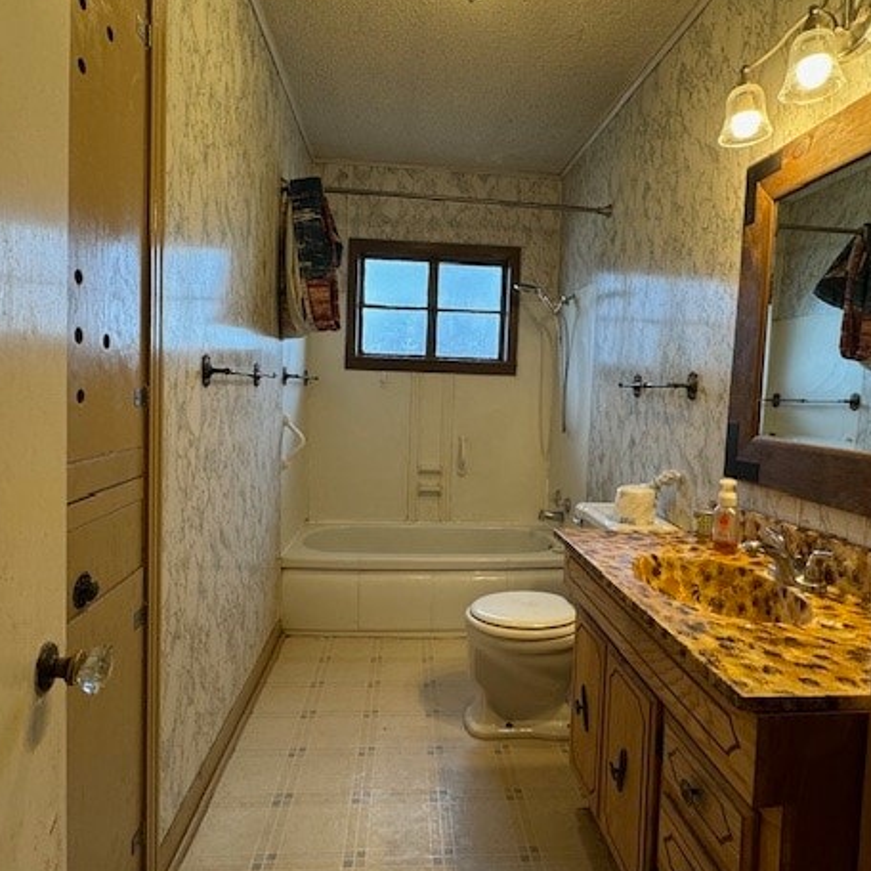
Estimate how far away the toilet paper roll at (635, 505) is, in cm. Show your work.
Edge pixels: (637, 484), (637, 527)
Real size ≈ 14.1 cm
Size in pixels = 527 − 484 = 43 px
Focal length ≈ 620 px
Depth = focal length × real size / size in pixels = 620 × 14.1 / 43 = 203.3 cm
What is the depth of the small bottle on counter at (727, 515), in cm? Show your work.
Edge pixels: (726, 477), (726, 552)
Real size ≈ 20.1 cm
Size in pixels = 552 − 477 = 75 px
Depth = focal length × real size / size in pixels = 620 × 20.1 / 75 = 166.2 cm
